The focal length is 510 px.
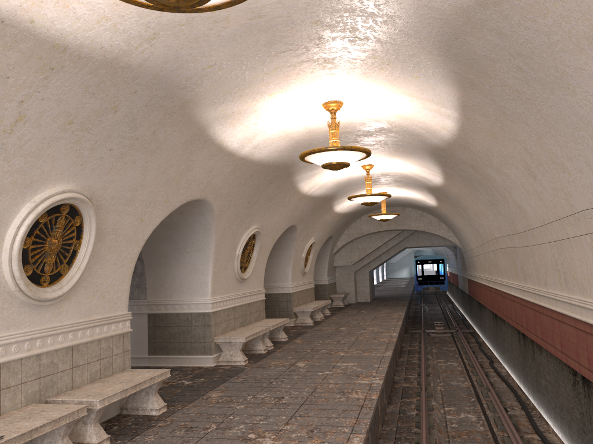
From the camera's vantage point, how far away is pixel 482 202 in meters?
10.3

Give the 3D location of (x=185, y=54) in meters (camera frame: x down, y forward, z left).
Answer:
(-1.60, 4.89, 1.06)

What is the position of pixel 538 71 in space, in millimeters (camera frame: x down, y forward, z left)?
(-1175, 4001, -1888)

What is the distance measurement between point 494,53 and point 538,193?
2709 mm

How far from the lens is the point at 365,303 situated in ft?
73.2

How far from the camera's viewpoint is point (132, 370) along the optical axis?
657 centimetres

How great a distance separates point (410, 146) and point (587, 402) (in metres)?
5.00

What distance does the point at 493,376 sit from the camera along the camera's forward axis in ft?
39.6

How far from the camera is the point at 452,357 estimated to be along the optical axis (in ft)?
49.9

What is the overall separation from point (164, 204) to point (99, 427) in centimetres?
298

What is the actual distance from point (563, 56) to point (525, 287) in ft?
21.2

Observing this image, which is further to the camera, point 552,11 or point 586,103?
point 586,103

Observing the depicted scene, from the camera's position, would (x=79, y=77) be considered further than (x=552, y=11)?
Yes

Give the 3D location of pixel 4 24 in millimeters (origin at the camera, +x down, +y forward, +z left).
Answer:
(-1348, 3500, 1991)

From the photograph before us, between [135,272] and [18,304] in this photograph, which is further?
[135,272]

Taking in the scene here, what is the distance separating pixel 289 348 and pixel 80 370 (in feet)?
19.0

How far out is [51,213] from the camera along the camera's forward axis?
5596 mm

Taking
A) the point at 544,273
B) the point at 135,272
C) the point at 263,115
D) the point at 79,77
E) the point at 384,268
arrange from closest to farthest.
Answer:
the point at 79,77, the point at 263,115, the point at 544,273, the point at 135,272, the point at 384,268

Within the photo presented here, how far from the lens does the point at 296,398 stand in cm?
681

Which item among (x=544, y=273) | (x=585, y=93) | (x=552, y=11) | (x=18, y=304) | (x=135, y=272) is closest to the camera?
(x=552, y=11)

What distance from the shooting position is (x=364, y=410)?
6.09 m

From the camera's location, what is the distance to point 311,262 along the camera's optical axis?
1790 centimetres

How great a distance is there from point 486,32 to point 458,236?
1625 cm
